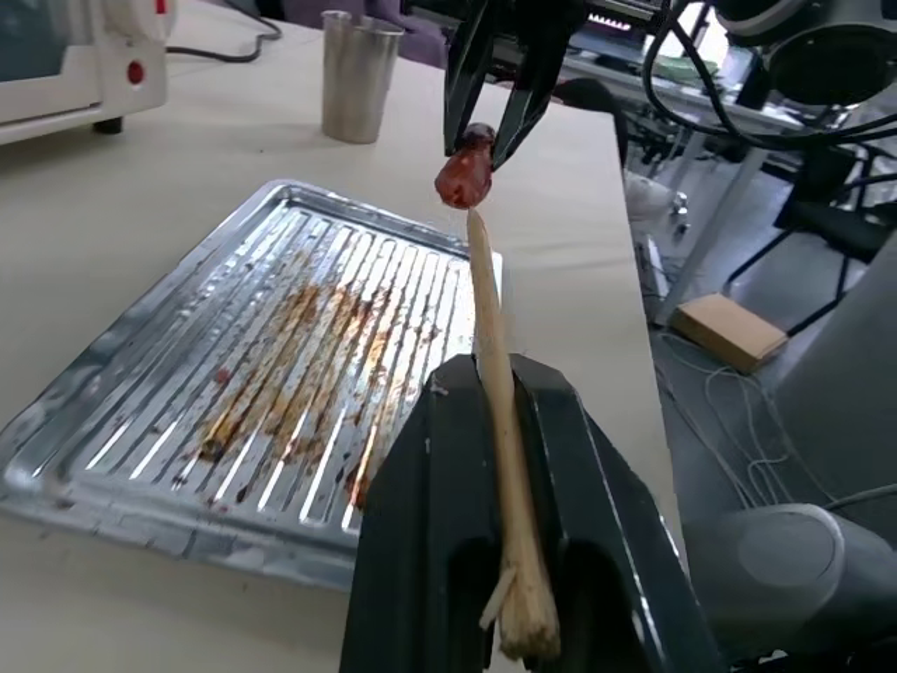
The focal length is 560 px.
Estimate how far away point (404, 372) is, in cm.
23.1
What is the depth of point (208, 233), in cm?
28.7
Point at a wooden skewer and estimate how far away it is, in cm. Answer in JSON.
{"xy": [527, 616], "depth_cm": 5.9}
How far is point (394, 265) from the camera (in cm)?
29.9
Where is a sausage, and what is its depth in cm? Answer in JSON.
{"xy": [463, 182], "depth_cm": 19.8}
